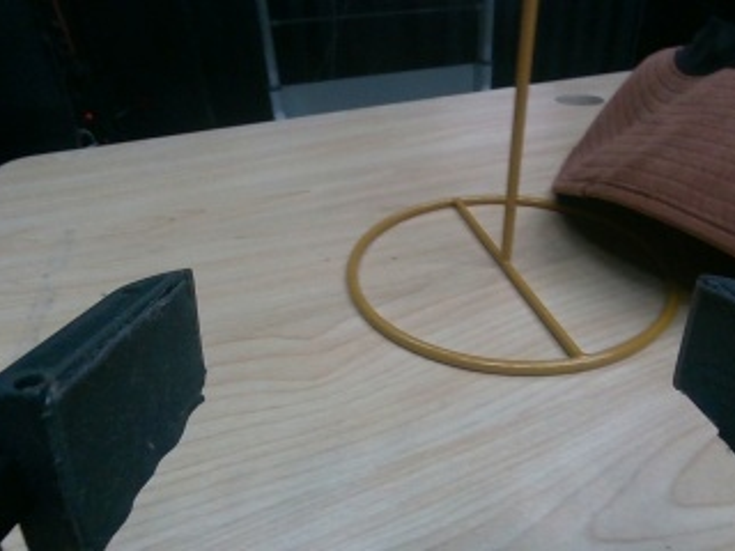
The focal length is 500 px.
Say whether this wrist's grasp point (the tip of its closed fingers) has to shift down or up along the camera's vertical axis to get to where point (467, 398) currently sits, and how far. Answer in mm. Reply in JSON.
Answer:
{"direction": "down", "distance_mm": 38}

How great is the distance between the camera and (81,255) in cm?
30.2

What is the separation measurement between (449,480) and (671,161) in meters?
0.176

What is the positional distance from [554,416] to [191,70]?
163.2cm

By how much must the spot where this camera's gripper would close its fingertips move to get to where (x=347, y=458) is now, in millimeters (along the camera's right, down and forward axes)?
(-22, 53, 52)

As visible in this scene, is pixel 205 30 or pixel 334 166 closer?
pixel 334 166

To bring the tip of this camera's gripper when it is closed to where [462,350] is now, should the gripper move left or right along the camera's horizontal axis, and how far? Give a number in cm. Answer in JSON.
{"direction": "right", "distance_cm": 2.4}

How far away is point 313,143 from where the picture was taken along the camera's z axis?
454 millimetres

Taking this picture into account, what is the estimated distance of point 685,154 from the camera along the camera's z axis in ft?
0.721

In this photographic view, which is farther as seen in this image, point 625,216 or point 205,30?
point 205,30

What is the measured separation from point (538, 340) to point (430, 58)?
73.17 inches

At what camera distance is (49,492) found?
2.35 inches

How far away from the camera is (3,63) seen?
121.8cm

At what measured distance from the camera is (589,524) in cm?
13.8

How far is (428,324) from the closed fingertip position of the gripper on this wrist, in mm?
110

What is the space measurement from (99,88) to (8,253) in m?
1.431

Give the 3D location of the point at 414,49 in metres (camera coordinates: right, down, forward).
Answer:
(0.176, -0.832, 1.826)

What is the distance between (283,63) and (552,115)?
140.4cm

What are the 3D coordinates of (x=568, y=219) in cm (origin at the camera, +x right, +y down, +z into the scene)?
(12.2, -3.4, 29.6)

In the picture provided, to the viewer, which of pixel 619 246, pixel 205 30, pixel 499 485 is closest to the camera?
pixel 499 485

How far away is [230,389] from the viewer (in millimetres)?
197

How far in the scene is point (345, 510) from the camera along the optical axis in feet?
0.489

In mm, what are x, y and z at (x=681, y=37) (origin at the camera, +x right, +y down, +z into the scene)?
(878, -665, 1341)

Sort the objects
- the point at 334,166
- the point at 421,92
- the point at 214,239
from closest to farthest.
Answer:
1. the point at 214,239
2. the point at 334,166
3. the point at 421,92

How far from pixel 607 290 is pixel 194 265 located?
21.7 cm

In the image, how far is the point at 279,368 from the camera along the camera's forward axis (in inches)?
8.06

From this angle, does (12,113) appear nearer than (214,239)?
No
